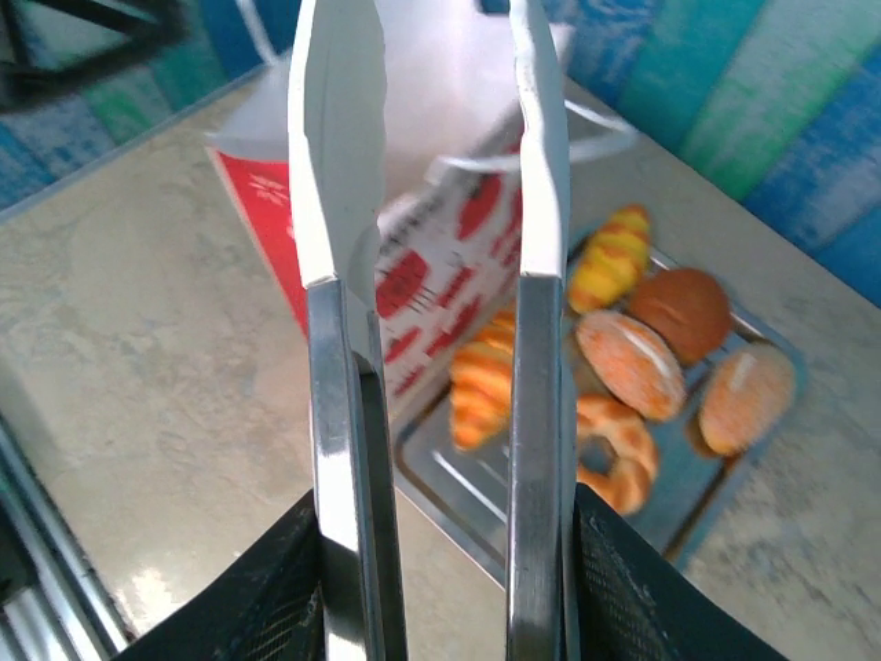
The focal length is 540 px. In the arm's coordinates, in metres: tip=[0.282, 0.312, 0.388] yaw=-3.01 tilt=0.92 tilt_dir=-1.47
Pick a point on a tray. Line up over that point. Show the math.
Tray: at (457, 488)
Going straight down, the gripper lands at: (433, 563)
Offset right in the image: about 0.020 m
Offset up in the image: about 0.060 m
Image right, in the arm's axes = (cos(yaw), sin(yaw)) = (cos(-3.01), sin(-3.01)) = (-0.991, -0.131)
Image up, in the arm's axes = (-sin(yaw), cos(yaw)) = (0.131, -0.991)
Move = offset right * image right + offset up * image up = 0.020 * (-0.991, -0.131) + 0.060 * (0.131, -0.991) = (-0.012, -0.062) m
Goal = tip + move = (0.282, 0.312) + (-0.012, -0.062) = (0.270, 0.250) m
Length of the move = sqrt((-0.012)^2 + (-0.062)^2) = 0.063 m
Already lined up (within 0.02 m)? 0.063 >= 0.02, so no
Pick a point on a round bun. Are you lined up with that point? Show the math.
Round bun: at (680, 303)
Going straight down, the gripper lands at: (433, 563)
Offset right in the image: about 0.221 m
Offset up in the image: about 0.215 m
Image right, in the arm's axes = (cos(yaw), sin(yaw)) = (cos(-3.01), sin(-3.01)) = (-0.991, -0.131)
Image up, in the arm's axes = (-sin(yaw), cos(yaw)) = (0.131, -0.991)
Move = offset right * image right + offset up * image up = 0.221 * (-0.991, -0.131) + 0.215 * (0.131, -0.991) = (-0.191, -0.242) m
Goal = tip + move = (0.282, 0.312) + (-0.191, -0.242) = (0.091, 0.070) m
Length of the move = sqrt((-0.191)^2 + (-0.242)^2) = 0.308 m
Lined up (within 0.02 m)? 0.308 >= 0.02, so no
